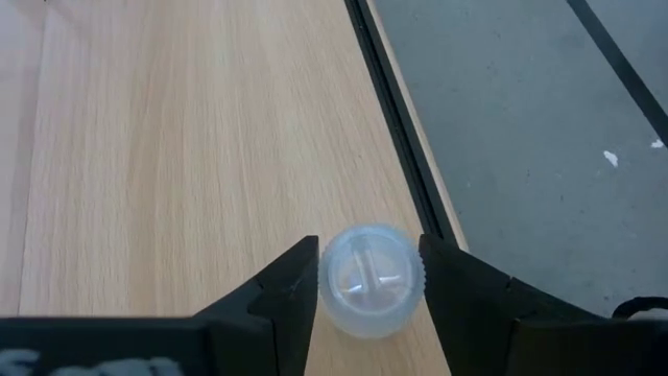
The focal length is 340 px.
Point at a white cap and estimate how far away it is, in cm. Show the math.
Pixel: (372, 267)
Edges: (371, 225), (371, 337)
Size in the image = 337 - 225 = 112 px
Real size ≈ 3.1 cm
Depth = focal length * real size / size in the image = 340 * 3.1 / 112 = 9.4 cm
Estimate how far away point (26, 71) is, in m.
0.213
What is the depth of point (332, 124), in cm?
18.6
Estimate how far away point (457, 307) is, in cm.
7.9
